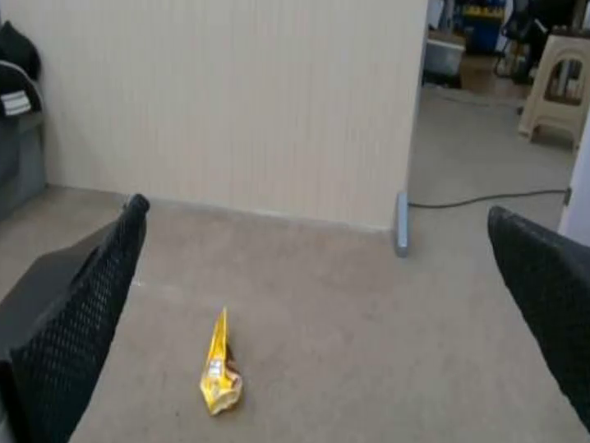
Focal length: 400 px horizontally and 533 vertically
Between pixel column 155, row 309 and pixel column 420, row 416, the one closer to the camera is pixel column 420, row 416.
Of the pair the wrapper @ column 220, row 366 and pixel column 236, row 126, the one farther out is pixel column 236, row 126.
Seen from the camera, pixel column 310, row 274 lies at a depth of 103.8 centimetres.
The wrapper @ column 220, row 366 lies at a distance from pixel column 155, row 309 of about 24.0 centimetres.
